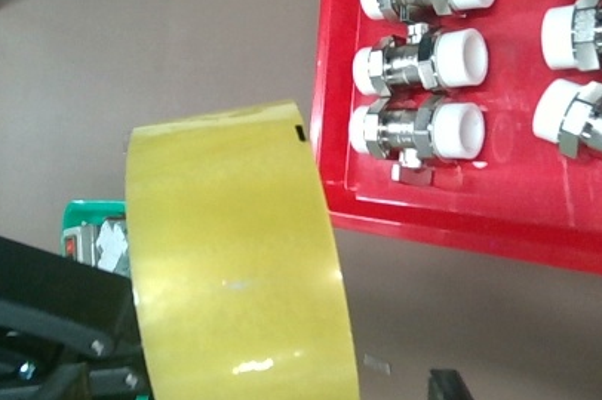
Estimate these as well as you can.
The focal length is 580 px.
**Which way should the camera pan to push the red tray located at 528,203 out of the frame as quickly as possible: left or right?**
Left.

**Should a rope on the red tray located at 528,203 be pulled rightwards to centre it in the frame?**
No.

